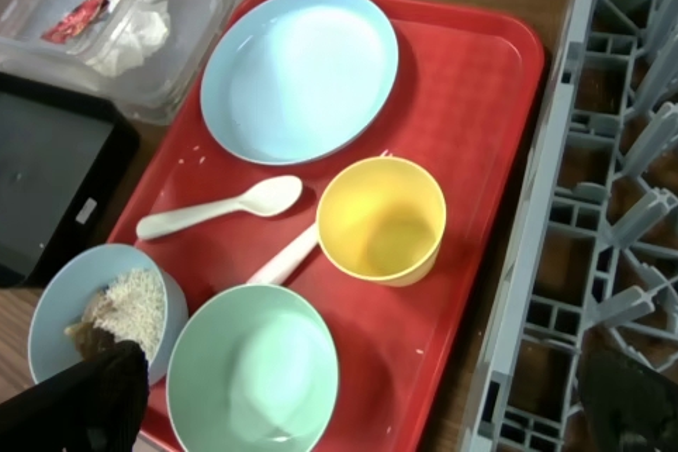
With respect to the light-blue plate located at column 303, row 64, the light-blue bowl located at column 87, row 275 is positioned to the left in the frame.
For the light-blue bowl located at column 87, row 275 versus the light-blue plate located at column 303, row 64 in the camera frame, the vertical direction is down.
